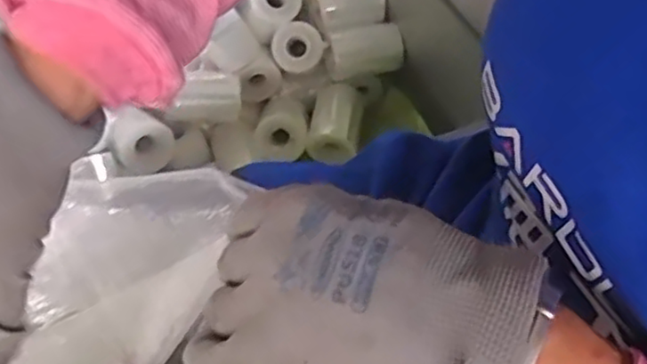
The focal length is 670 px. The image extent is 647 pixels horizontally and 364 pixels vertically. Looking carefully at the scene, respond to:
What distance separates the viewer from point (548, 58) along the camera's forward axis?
0.224m

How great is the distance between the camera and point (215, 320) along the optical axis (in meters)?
0.242

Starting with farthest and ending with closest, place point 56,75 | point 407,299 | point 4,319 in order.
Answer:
point 4,319 → point 56,75 → point 407,299

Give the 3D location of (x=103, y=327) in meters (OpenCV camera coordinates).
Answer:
(-0.126, 0.084, 0.400)

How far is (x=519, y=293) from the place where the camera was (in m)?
0.208

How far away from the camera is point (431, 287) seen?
21.4cm

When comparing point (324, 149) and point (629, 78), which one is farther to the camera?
point (324, 149)

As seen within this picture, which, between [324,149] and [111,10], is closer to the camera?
[111,10]

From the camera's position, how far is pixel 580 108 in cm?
21.1

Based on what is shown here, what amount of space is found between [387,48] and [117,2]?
0.725m

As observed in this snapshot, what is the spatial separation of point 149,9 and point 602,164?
185 mm

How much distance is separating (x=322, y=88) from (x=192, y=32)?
0.732 meters

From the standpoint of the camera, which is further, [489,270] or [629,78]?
[489,270]

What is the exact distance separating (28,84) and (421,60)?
2.335 feet

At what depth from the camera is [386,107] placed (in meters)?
1.011

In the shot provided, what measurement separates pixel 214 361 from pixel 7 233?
104 mm

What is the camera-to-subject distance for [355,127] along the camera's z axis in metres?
0.953

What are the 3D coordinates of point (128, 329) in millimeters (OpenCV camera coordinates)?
(-108, 82, 386)

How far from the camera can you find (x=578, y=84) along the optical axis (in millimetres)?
211

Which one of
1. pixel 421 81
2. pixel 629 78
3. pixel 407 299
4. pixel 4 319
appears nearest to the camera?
pixel 629 78

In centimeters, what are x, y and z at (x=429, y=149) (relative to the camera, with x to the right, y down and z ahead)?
(7.1, -2.2, 44.5)

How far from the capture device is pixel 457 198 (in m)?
0.426

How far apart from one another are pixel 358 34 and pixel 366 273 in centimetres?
77.6
